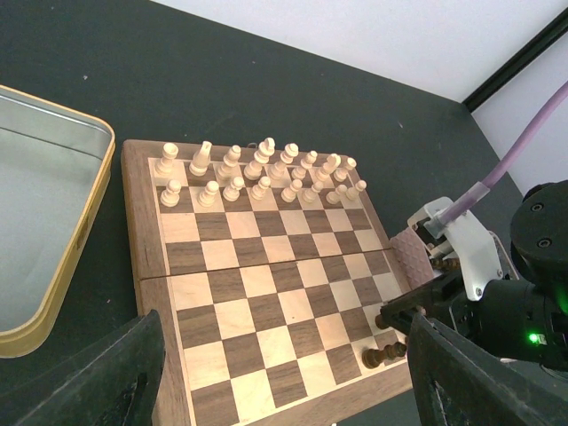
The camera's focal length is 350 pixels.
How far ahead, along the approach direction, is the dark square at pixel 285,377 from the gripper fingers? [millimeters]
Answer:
126 millimeters
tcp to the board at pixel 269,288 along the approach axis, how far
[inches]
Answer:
7 inches
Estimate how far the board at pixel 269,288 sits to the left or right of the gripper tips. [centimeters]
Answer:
left by 2 centimeters
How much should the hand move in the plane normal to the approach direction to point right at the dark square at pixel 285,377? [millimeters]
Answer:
left by 3 millimeters and down by 170 millimeters
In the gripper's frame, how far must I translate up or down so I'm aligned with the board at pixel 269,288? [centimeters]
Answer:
down by 13 centimeters
